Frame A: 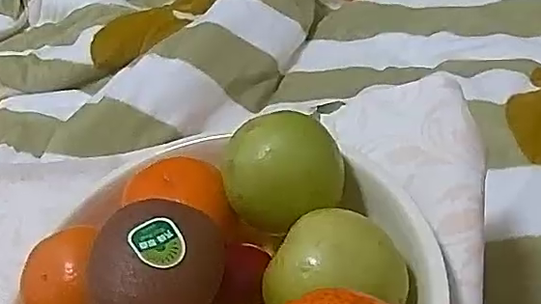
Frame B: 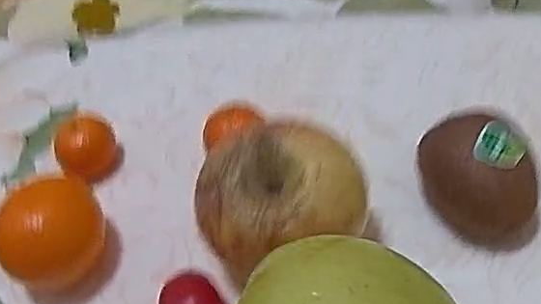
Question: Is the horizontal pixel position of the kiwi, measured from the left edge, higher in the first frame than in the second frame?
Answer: no

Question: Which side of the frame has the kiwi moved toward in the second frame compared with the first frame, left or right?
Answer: right

